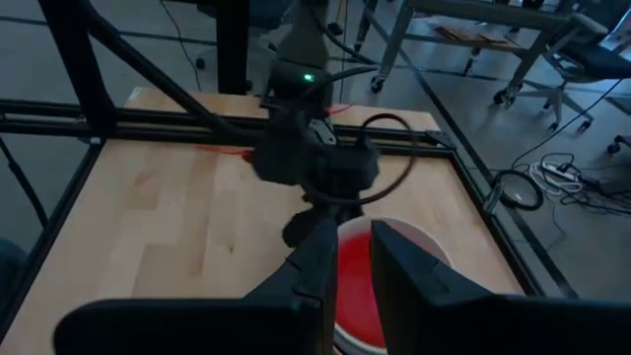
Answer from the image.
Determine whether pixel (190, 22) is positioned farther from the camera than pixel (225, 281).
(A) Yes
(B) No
A
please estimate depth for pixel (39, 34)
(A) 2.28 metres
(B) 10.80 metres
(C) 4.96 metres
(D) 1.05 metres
A
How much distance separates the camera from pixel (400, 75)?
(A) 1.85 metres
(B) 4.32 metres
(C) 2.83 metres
C
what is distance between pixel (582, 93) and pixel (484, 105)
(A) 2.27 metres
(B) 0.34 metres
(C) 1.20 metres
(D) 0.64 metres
C
